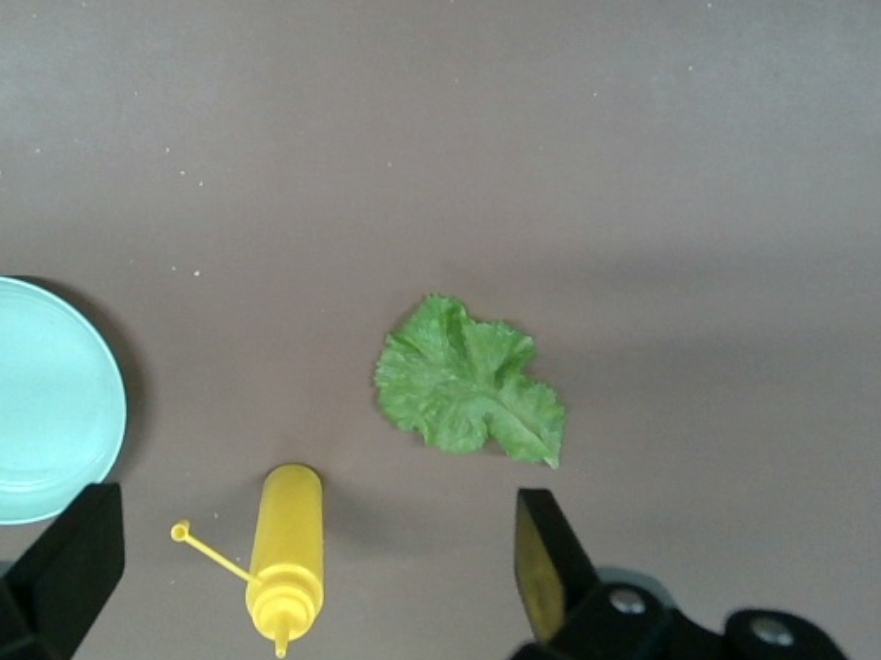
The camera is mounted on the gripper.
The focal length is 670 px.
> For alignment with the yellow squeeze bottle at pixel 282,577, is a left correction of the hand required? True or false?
True
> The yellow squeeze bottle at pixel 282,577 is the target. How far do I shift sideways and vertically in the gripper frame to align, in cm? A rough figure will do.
4 centimeters left; 16 centimeters down
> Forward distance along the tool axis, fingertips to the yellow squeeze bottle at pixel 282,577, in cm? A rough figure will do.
~22 centimeters
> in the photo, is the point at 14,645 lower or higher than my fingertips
Lower
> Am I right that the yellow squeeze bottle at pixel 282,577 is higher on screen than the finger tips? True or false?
False
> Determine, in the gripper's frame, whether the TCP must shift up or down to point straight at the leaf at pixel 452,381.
Down
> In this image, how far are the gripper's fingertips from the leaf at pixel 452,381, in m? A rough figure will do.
~0.37 meters
